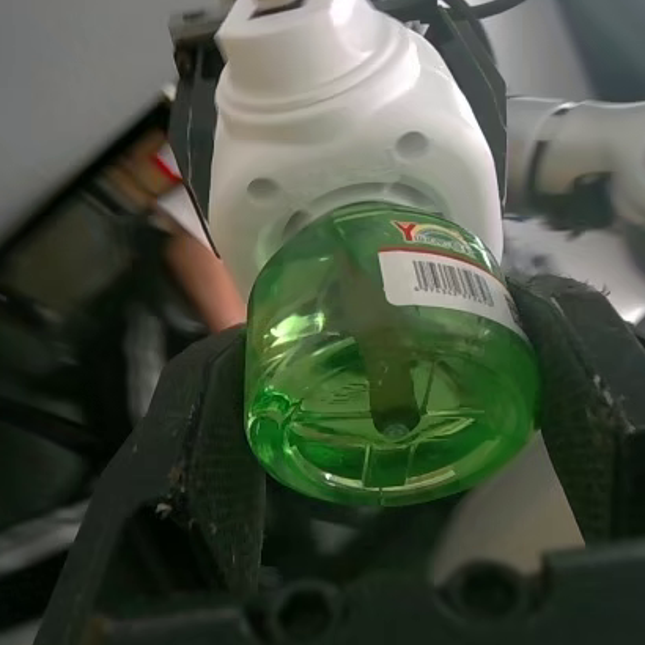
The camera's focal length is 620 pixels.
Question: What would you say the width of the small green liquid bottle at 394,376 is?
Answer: approximately 1.5 inches

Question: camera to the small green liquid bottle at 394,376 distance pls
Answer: approximately 3.2 inches

